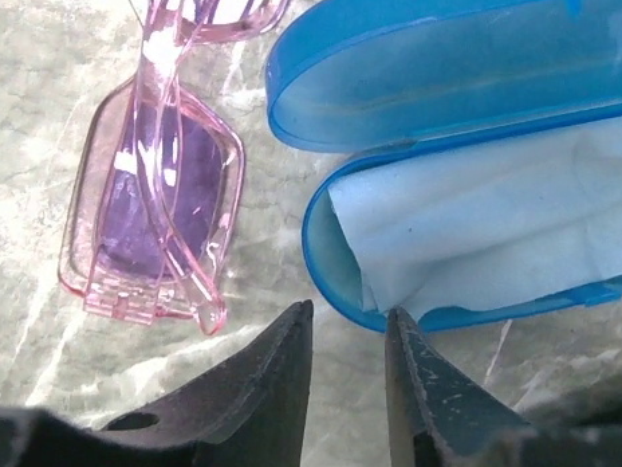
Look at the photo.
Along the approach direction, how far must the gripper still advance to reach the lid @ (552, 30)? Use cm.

6.9 centimeters along the approach axis.

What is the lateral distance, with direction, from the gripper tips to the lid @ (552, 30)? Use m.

Something like 0.056 meters right.

